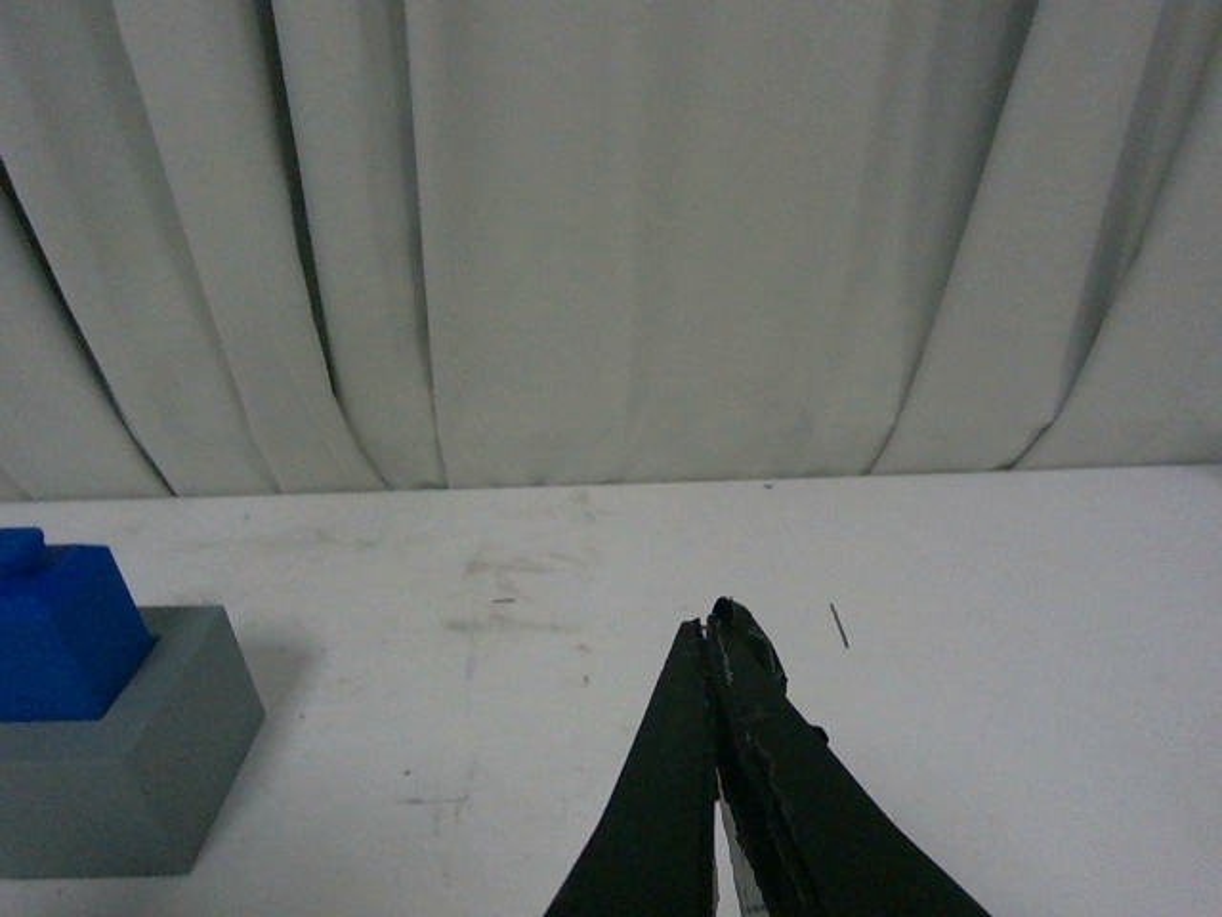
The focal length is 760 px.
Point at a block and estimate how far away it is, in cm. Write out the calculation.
Position in the image: (73, 635)
Opposite edges: (76, 545), (76, 719)
Size in pixels = 719 - 545 = 174 px
Physical size ≈ 7.1 cm
Distance from the camera = focal length × physical size / size in pixels = 760 × 7.1 / 174 = 31.0 cm
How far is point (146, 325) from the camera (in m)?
0.49
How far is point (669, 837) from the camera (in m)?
0.06
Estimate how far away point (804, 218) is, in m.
0.46
